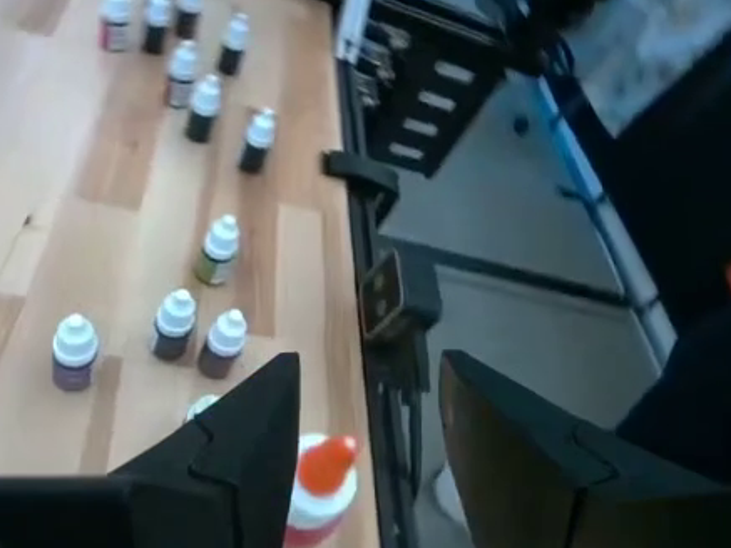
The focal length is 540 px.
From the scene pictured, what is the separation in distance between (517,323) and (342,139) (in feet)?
4.637

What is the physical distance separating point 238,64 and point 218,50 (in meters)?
0.035

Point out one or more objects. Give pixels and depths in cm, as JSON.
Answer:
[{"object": "orange-red cap", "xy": [325, 471], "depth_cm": 15.9}]

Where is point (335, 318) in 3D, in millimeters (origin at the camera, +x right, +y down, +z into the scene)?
(-19, 28, 336)

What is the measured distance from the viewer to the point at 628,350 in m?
1.906

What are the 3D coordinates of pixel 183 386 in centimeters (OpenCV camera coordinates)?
(-9.3, 5.7, 26.8)

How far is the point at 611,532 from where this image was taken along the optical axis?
0.053 metres

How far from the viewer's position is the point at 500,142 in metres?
2.442

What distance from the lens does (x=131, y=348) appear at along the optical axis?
10.56 inches

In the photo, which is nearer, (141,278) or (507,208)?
(141,278)

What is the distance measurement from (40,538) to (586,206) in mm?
2583

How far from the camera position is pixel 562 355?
1.750 meters

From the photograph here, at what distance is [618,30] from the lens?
2.488m

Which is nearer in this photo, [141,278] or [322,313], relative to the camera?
[141,278]

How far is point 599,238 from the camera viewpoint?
2292 millimetres

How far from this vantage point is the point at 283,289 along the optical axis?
1.090 ft

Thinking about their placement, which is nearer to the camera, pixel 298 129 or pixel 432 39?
pixel 298 129

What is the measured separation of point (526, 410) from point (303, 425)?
0.725 feet
